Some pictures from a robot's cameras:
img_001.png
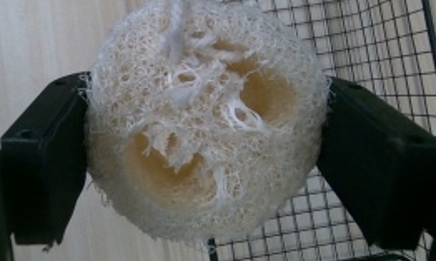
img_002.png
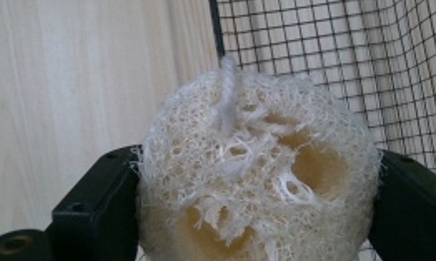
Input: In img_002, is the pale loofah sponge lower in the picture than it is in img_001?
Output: yes
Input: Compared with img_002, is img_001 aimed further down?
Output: yes
